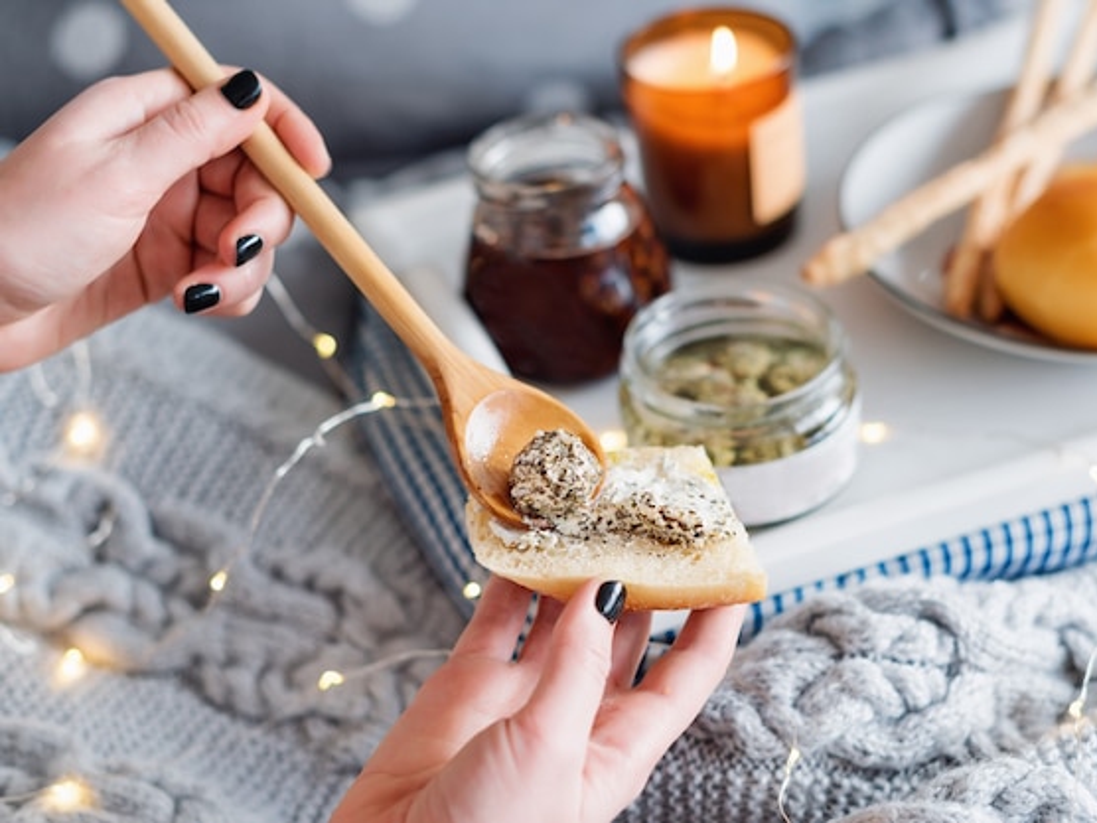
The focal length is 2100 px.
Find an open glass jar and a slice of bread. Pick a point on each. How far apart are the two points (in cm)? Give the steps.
Open glass jar: at (559, 245), depth ≈ 78.0 cm
Slice of bread: at (636, 537), depth ≈ 63.8 cm
Offset across the image ≈ 10.4 cm
Depth offset = 78.0 − 63.8 = 14.2 cm
Straight-line distance = √(offset across the image² + depth offset²) = √(10.4² + 14.2²) = 17.6 cm
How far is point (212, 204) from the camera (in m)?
0.743
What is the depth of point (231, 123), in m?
0.668
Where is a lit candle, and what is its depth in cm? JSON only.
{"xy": [717, 131], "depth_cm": 83.3}
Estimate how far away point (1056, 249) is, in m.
0.765
